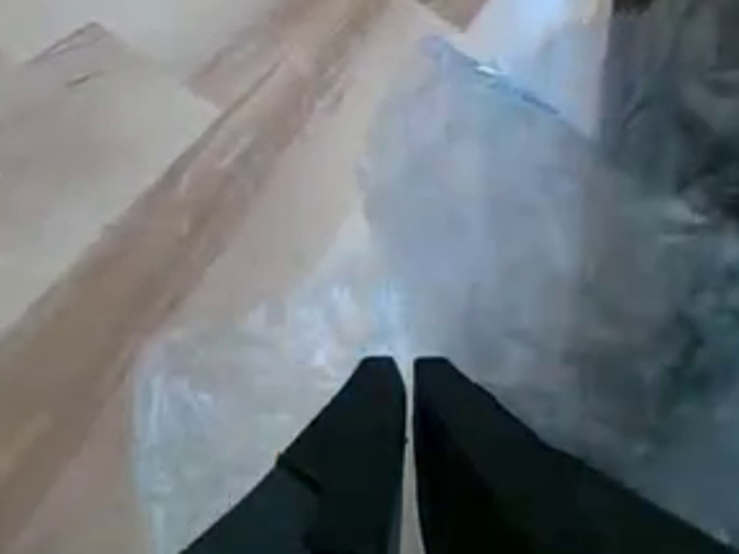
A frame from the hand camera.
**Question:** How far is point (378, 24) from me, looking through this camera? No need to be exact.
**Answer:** Maybe 29 cm.

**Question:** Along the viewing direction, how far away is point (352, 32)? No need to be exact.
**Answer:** 28 cm.

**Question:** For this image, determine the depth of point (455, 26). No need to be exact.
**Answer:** 32 cm from the camera.

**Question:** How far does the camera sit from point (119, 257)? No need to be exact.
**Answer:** Point (119, 257) sits about 18 cm away.

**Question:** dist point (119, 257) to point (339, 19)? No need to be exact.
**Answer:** Roughly 14 cm.

